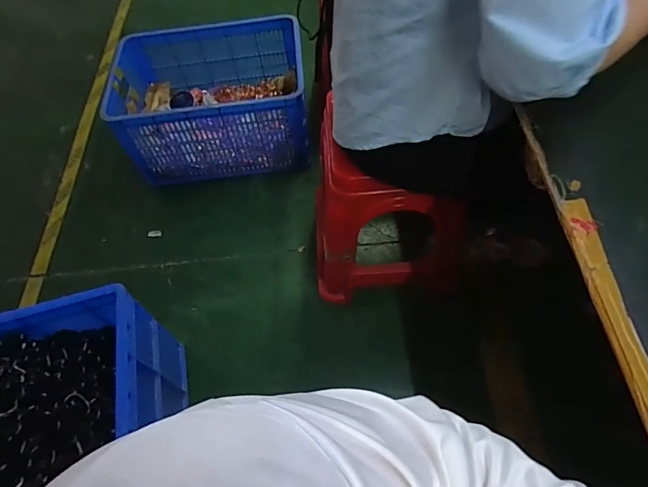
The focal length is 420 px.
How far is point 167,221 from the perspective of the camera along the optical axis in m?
1.37

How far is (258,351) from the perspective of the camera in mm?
1066

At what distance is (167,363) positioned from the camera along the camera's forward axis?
1005 millimetres

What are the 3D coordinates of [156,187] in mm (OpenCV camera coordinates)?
(-559, -187, 1418)

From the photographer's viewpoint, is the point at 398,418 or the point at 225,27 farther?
the point at 225,27

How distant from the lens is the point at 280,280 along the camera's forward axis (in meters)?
1.20

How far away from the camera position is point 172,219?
4.498 ft

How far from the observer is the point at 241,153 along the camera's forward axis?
1.39 meters

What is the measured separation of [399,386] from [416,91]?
2.575 feet

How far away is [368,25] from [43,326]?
0.85 meters

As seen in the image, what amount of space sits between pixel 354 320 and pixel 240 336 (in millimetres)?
301

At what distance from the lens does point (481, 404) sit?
1.07 m

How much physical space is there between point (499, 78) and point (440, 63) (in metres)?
0.10

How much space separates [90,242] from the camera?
1.34 metres

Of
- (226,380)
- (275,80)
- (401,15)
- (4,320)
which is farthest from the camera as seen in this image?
(275,80)

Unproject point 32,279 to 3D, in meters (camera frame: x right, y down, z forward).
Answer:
(-0.889, 0.111, 1.295)

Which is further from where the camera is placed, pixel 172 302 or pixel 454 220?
pixel 172 302

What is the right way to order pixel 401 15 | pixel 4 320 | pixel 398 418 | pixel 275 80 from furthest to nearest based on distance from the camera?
1. pixel 275 80
2. pixel 4 320
3. pixel 401 15
4. pixel 398 418

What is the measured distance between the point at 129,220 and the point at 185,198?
7.34 inches

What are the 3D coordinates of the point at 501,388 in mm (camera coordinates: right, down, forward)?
(442, 361, 1060)

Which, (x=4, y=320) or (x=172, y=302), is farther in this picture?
(x=172, y=302)

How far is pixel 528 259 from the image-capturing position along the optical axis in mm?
1077

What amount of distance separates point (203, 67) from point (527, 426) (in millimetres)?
1493
